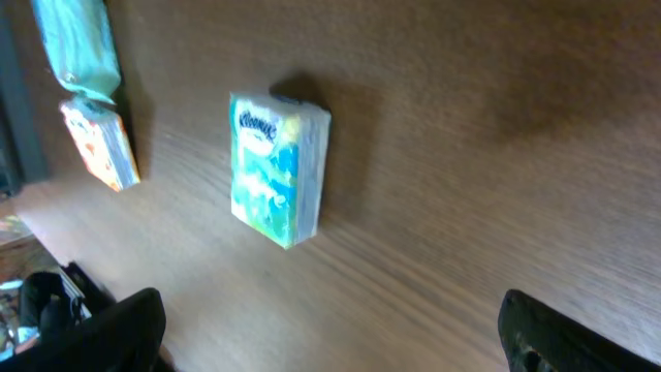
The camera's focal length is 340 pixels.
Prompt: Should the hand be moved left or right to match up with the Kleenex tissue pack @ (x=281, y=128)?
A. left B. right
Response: A.

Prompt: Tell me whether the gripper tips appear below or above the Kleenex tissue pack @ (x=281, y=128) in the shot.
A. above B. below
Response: B.

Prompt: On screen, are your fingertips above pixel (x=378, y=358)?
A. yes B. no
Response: A.

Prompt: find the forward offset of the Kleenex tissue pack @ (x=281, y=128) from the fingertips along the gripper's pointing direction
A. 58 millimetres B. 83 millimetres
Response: B.

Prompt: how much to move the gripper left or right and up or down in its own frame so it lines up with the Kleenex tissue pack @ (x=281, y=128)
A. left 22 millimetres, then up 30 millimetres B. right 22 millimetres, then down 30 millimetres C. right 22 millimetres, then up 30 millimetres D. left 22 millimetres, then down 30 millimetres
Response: A.

